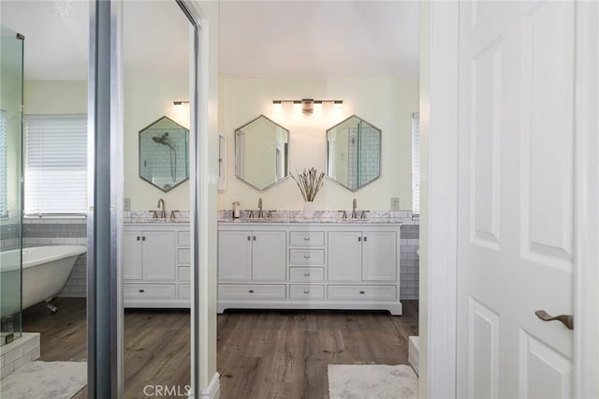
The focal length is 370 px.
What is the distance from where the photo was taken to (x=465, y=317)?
135 cm

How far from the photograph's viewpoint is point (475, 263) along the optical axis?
4.17ft

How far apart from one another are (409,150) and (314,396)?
9.21ft

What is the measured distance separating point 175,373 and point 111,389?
0.48 meters

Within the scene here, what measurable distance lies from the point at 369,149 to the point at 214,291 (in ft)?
8.47

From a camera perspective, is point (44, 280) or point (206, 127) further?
point (206, 127)

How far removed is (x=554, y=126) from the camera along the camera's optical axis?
2.90ft

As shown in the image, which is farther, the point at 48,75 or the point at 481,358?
the point at 481,358

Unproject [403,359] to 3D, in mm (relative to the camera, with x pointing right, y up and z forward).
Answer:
(738, -1129, 2596)

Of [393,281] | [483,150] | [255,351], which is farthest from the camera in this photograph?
[393,281]

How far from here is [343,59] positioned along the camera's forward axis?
3494mm

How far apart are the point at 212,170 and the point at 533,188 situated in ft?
5.06

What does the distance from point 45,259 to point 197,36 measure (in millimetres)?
1419

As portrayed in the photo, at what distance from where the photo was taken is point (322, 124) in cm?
408

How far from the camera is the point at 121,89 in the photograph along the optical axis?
124 cm

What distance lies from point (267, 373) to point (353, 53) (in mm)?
2743

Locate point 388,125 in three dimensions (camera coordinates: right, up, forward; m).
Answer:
(0.99, 0.82, 4.07)

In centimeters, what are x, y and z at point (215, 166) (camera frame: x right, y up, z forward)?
(-48, 19, 211)

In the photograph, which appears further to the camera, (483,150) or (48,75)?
(483,150)

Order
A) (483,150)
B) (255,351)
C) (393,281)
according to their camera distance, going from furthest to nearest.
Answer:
(393,281) > (255,351) > (483,150)

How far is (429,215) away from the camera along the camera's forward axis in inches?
55.4

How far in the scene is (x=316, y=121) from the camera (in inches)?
161

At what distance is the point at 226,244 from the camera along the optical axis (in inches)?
142
